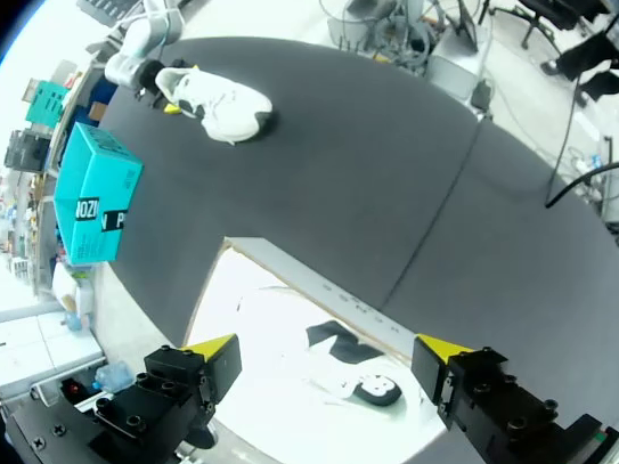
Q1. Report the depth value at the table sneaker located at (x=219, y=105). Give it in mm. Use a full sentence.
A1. In camera coordinates, the table sneaker located at (x=219, y=105) has a depth of 337mm.

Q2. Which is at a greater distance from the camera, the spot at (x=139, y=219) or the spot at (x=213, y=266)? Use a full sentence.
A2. From the camera's viewpoint, the farther of the spot at (x=139, y=219) and the spot at (x=213, y=266) is the spot at (x=139, y=219).

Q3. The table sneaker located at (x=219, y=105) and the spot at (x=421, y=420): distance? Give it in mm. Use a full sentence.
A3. From the table sneaker located at (x=219, y=105) to the spot at (x=421, y=420) it is 540mm.

